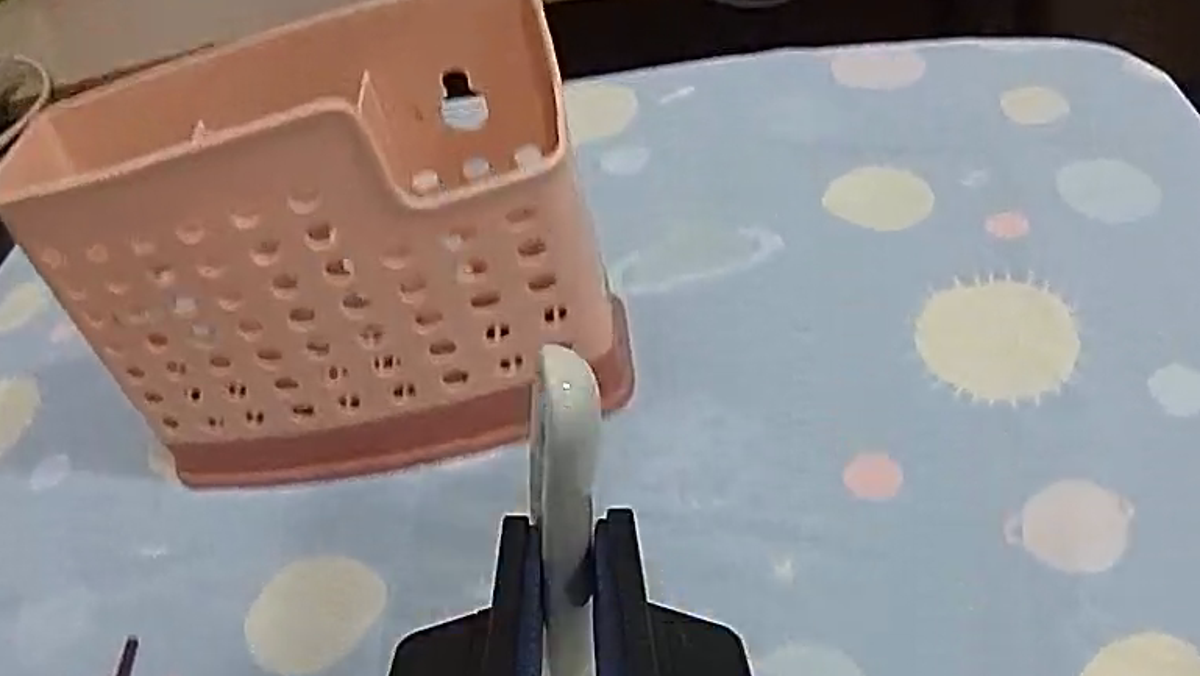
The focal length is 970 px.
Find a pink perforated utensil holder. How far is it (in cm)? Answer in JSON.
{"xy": [315, 242], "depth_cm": 28.2}
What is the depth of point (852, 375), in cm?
32.9
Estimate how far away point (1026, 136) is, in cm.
40.8
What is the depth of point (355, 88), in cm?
31.4
